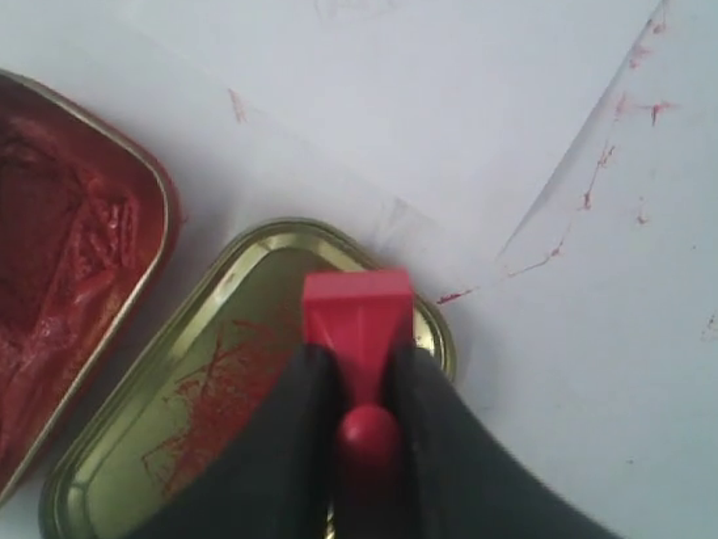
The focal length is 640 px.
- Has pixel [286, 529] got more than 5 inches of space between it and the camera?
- no
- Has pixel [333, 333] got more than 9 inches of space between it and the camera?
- no
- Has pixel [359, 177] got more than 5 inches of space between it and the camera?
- yes
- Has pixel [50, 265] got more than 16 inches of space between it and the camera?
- no
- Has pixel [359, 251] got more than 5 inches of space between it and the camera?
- yes
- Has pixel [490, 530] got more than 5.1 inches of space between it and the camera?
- no
